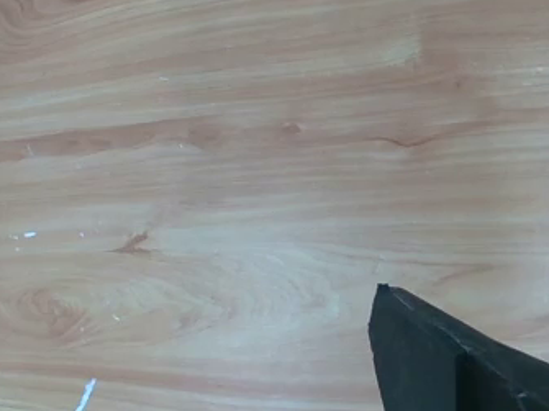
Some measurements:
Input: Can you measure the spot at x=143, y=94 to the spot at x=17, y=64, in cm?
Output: 9.5 cm.
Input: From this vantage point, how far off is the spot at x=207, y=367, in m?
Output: 0.383 m.
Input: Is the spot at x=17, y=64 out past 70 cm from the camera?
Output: No.
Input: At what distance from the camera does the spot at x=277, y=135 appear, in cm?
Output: 37.5 cm.
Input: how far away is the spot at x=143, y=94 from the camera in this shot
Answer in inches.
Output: 15.8 in.
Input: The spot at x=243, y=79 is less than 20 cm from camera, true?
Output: No.
